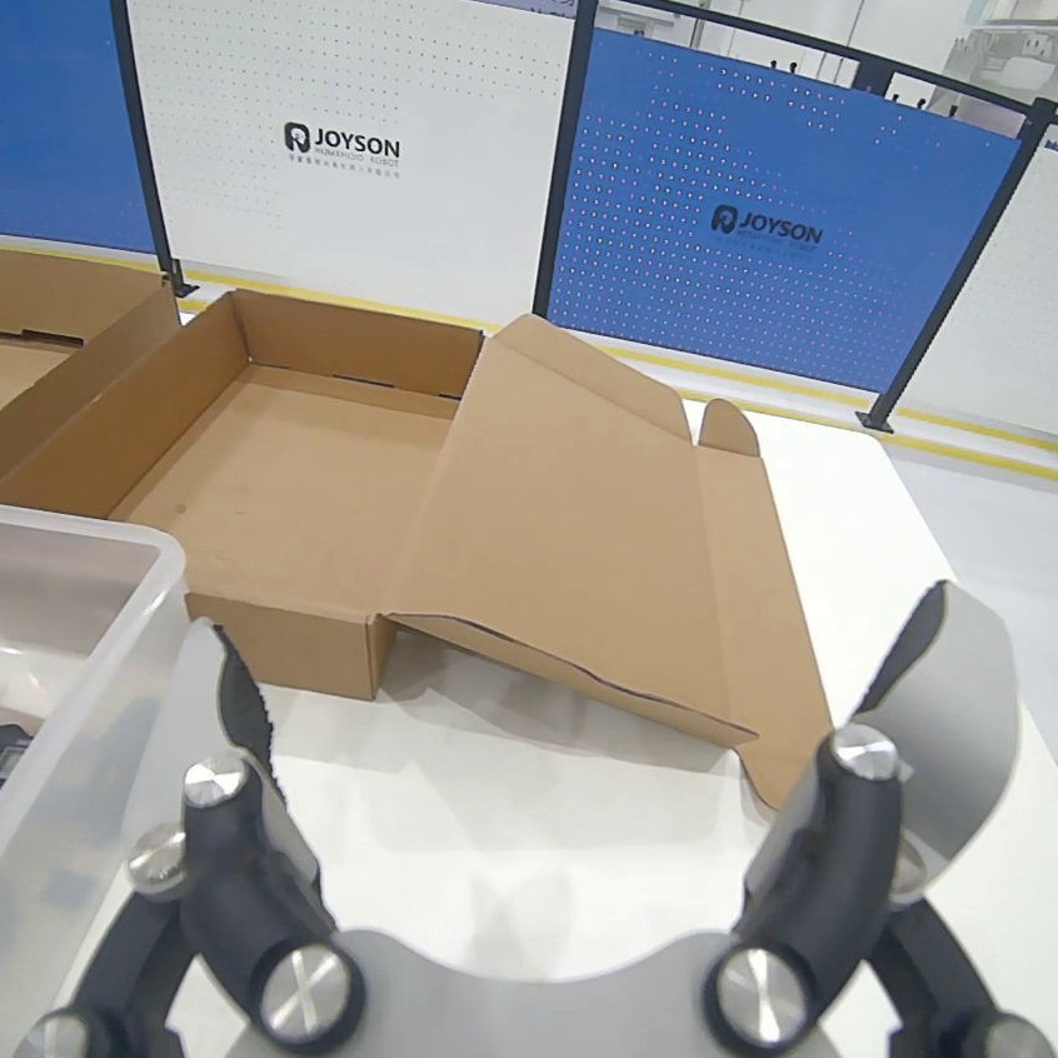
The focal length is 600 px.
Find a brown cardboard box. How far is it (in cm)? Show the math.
Location: (550, 523)
Edge pixels: (73, 420), (797, 596)
Apparent size = √((797 − 73)² + (596 − 420)²) = 745 px
Real size ≈ 48.1 cm
Depth = focal length × real size ÷ apparent size = 600 × 48.1 ÷ 745 = 38.7 cm
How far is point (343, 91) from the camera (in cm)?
190.1
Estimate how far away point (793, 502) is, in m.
0.510
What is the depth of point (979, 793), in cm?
8.1
